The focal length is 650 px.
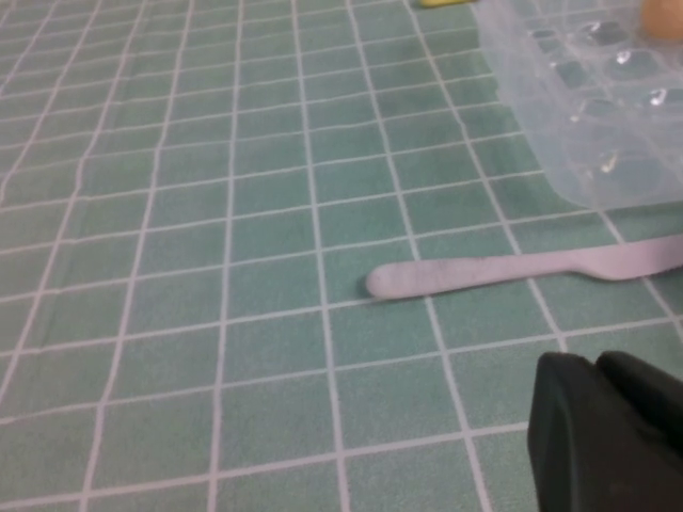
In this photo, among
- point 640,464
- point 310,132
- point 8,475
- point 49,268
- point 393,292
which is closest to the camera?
point 640,464

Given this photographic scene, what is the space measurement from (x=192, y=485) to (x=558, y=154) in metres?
0.24

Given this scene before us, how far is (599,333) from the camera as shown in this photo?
26.0 cm

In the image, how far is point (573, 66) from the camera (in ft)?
1.38

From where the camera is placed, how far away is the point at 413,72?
17.76 inches

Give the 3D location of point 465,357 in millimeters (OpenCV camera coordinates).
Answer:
(49, 38, 260)

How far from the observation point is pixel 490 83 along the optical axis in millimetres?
423

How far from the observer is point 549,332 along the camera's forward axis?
0.26 meters

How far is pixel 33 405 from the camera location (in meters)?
0.27

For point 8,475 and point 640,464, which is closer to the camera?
point 640,464

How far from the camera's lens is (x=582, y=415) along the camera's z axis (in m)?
0.09

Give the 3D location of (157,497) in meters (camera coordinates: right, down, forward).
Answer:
(-0.066, 0.084, 0.233)

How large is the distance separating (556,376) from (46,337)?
0.26 metres

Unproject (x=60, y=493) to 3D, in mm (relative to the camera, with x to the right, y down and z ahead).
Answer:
(-104, 85, 239)

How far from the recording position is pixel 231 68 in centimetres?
49.7

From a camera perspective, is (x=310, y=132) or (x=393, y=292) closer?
(x=393, y=292)

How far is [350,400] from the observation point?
0.25 m

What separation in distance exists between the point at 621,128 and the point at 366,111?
0.499 feet

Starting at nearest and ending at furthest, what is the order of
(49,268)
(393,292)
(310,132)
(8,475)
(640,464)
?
(640,464) < (8,475) < (393,292) < (49,268) < (310,132)

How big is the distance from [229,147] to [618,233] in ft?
0.76

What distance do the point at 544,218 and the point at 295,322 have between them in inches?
5.18

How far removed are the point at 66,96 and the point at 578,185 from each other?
1.245 feet

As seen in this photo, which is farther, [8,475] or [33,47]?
[33,47]
